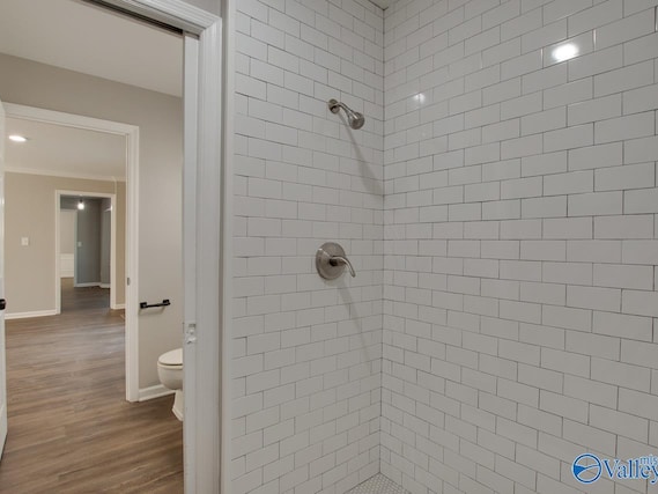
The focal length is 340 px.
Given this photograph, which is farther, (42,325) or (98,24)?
(42,325)

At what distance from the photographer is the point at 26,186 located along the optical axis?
5357 millimetres

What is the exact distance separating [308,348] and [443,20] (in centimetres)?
154

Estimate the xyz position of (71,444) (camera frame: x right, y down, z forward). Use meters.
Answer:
(-1.66, 1.27, 2.11)

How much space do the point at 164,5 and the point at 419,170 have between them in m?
1.18

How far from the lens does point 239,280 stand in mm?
1275

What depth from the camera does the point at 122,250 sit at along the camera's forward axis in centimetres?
612

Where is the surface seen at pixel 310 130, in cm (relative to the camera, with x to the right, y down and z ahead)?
(-8, -50, 146)

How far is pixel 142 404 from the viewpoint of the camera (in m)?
2.68

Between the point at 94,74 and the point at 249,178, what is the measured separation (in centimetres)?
215

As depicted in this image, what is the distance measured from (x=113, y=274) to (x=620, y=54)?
7.10 meters

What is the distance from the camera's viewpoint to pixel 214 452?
130 cm

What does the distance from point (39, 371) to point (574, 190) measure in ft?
14.5

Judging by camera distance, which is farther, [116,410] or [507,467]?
[116,410]

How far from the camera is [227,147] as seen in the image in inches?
48.9

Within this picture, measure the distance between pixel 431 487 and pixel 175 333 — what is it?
7.43ft

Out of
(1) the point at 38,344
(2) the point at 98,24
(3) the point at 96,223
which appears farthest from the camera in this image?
(3) the point at 96,223

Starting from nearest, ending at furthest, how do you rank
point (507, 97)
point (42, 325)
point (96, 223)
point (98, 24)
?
point (507, 97) < point (98, 24) < point (42, 325) < point (96, 223)

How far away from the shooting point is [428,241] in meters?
1.56

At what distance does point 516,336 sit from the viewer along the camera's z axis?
50.6 inches

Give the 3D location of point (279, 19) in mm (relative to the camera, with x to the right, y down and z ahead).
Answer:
(-201, -913, 1356)

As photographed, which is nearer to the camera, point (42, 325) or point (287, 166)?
point (287, 166)

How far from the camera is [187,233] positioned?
4.06 feet
